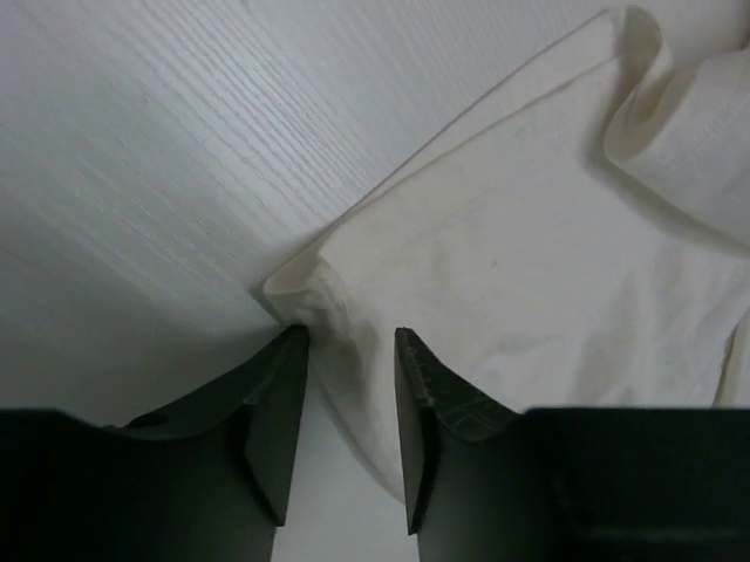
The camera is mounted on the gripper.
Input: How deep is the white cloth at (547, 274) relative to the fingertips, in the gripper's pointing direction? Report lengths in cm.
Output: 5.1
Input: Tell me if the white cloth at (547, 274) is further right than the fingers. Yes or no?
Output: yes
